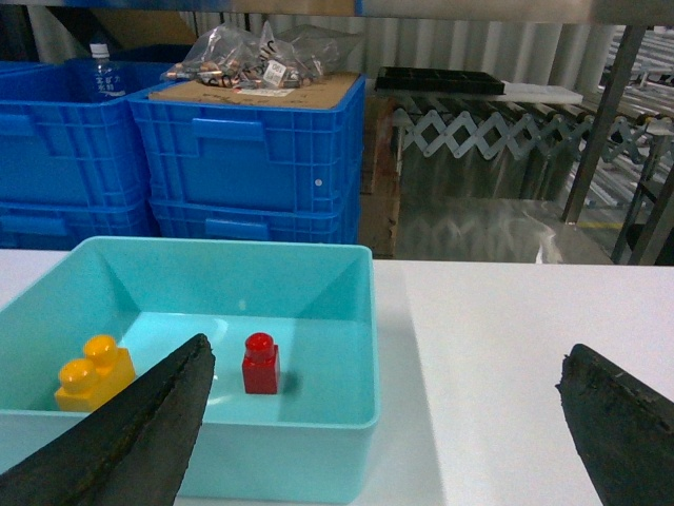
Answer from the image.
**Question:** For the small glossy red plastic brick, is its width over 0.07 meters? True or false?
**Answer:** false

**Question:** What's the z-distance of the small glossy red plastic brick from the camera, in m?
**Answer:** 0.384 meters

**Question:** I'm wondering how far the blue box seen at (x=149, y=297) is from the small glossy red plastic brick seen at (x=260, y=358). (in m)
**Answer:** 0.194 meters

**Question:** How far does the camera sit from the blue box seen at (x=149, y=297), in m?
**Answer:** 0.495 meters

